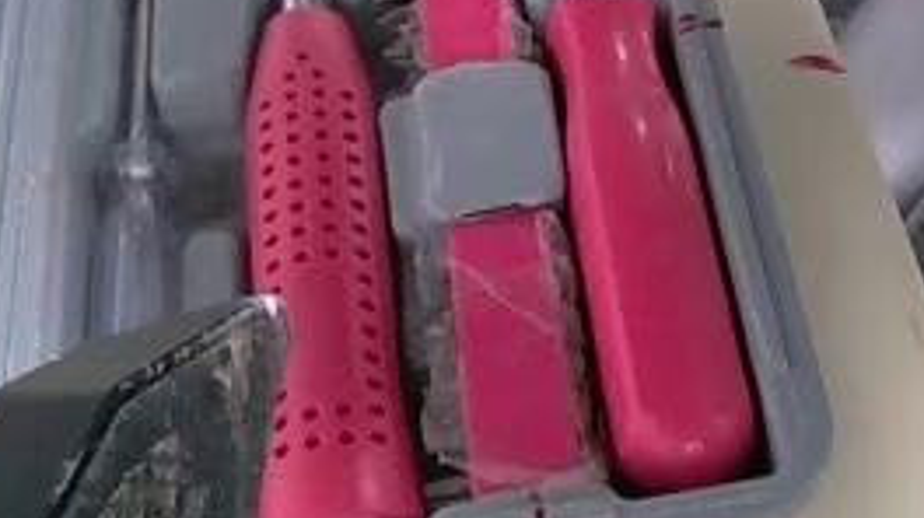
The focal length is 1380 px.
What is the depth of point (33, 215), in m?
0.21
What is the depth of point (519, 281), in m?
0.21
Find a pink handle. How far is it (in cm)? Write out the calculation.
Pixel: (666, 337)
Opposite edges: (579, 251), (713, 226)
Size in the image = sqrt((713 - 579)**2 + (251 - 226)**2) = 136 px
True size ~ 2.0 cm
Depth = focal length * true size / size in the image = 1380 * 2.0 / 136 = 20.3 cm
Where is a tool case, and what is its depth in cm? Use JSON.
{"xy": [12, 15], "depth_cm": 23.5}
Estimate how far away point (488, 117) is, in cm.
22.2
